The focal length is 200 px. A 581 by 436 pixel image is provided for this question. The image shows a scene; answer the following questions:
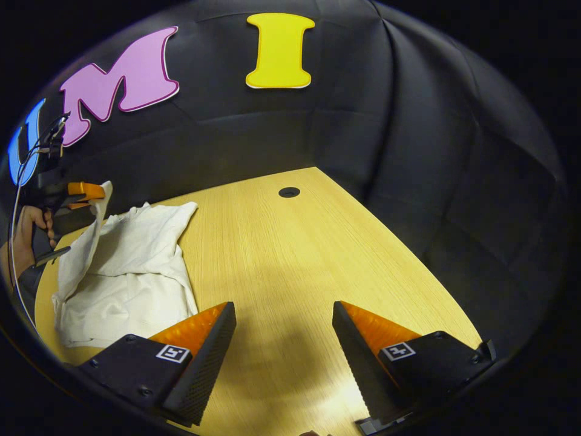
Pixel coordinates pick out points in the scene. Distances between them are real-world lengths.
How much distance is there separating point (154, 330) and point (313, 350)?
0.216m

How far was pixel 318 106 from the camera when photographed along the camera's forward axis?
45.7 centimetres

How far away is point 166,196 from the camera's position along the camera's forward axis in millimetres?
510

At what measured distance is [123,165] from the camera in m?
0.359

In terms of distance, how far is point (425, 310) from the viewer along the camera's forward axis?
19.0 centimetres

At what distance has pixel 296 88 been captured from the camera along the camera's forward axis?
0.397m

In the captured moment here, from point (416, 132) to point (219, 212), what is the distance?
0.634 m

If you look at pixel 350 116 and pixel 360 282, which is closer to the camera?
pixel 360 282

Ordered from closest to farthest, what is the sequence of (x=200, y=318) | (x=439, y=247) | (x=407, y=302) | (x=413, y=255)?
(x=200, y=318) < (x=407, y=302) < (x=413, y=255) < (x=439, y=247)

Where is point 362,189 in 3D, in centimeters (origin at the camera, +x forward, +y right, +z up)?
(69.3, 27.4, 12.1)

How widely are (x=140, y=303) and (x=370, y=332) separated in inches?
12.21

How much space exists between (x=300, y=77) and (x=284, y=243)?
1.513 feet

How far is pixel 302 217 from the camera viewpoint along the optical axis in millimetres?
402

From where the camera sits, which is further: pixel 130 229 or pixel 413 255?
pixel 130 229

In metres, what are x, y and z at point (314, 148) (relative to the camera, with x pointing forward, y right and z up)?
(0.573, 0.077, 0.247)

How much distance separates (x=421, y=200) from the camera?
563 mm

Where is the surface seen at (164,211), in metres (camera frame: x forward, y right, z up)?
(0.442, -0.337, 0.022)

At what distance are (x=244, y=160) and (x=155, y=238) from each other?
0.337m

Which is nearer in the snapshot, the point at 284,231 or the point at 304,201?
the point at 284,231

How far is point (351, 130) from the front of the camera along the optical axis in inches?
21.37

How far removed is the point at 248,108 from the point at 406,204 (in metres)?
0.603

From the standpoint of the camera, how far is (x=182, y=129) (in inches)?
14.79

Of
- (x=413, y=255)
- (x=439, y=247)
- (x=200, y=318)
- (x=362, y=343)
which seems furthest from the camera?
(x=439, y=247)
